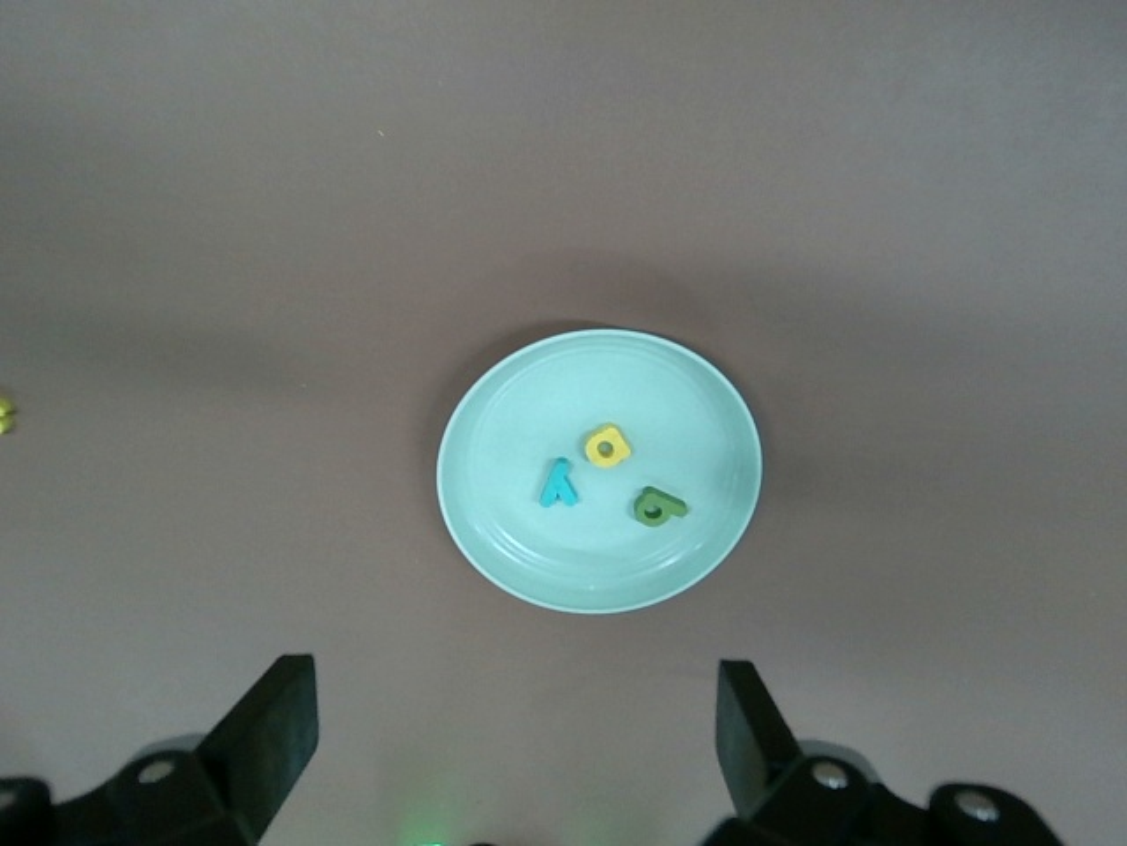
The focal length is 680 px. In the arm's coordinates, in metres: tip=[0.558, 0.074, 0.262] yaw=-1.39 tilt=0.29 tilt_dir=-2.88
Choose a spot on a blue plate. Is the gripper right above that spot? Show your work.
Blue plate: pixel (585, 559)
Going straight down, the gripper lands at: (533, 358)
Error right in the image ≈ 0.031 m
Error up in the image ≈ -0.148 m
Image right, in the arm's axes = (cos(yaw), sin(yaw)) = (cos(-1.39), sin(-1.39)) = (0.180, -0.984)
Image up, in the arm's axes = (-sin(yaw), cos(yaw)) = (0.984, 0.180)
Move = error right · image right + error up · image up = 0.031 · (0.180, -0.984) + (-0.148) · (0.984, 0.180) = (-0.140, -0.057) m
New position = tip + move = (0.558, 0.074) + (-0.140, -0.057) = (0.418, 0.017) m
Distance to move = √((-0.140)² + (-0.057)²) = 0.151 m
Lined up (within 0.02 m)? 0.151 ≥ 0.02, so no
